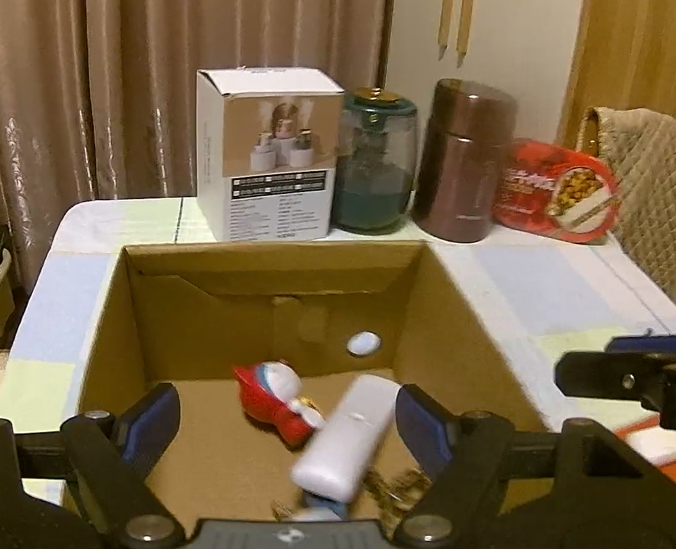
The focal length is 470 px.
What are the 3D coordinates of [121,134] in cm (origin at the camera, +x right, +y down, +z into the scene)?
(-61.7, -40.8, 122.2)

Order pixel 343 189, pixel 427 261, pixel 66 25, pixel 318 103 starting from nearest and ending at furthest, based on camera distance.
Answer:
pixel 427 261, pixel 318 103, pixel 343 189, pixel 66 25

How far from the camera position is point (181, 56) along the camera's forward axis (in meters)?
1.233

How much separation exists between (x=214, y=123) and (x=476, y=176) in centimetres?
31.9

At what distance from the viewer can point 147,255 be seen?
0.290m

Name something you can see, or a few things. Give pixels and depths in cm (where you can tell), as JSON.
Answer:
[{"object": "green-tinted glass jar", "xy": [376, 160]}, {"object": "open cardboard box", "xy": [442, 281], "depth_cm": 31.1}, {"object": "red oval tin", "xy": [557, 192], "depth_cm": 63.1}, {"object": "white product carton", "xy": [271, 154], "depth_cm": 47.9}, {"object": "brown metal canister", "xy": [468, 160], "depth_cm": 55.6}, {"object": "brown curtain", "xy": [49, 33], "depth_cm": 105.9}]

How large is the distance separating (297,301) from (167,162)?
1.177m

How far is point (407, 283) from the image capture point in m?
0.350

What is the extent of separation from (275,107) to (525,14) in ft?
1.967

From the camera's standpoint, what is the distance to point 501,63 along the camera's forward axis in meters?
0.843

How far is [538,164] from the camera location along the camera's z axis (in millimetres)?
624

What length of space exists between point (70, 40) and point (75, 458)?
4.592 feet

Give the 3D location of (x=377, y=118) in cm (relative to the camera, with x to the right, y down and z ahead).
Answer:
(4.7, -17.5, 51.2)

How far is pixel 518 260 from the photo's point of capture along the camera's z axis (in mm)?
591

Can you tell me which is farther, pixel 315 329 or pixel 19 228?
pixel 19 228

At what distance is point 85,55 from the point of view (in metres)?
1.109

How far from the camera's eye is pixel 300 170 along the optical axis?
506 mm

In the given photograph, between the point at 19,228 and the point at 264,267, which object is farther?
the point at 19,228
